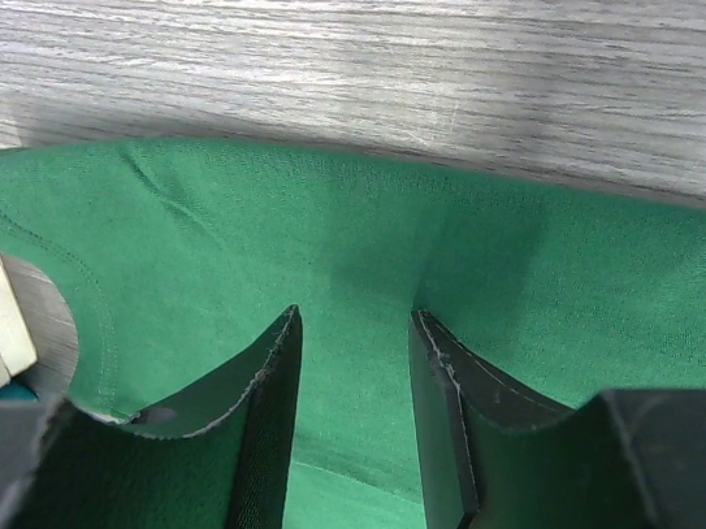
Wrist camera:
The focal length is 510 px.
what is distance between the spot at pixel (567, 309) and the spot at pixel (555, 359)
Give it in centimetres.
1.7 centimeters.
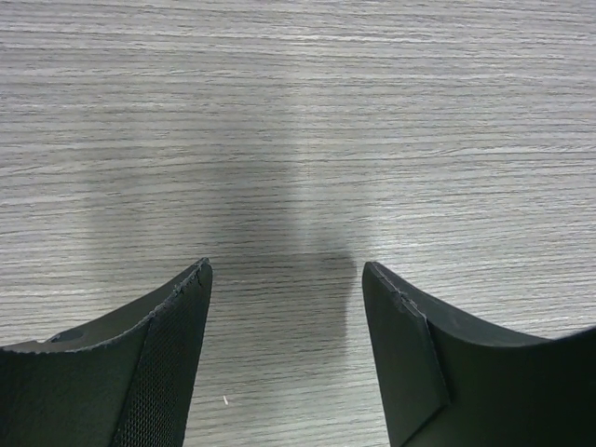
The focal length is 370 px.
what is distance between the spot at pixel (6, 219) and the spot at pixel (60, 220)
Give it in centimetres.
2.0 centimeters.
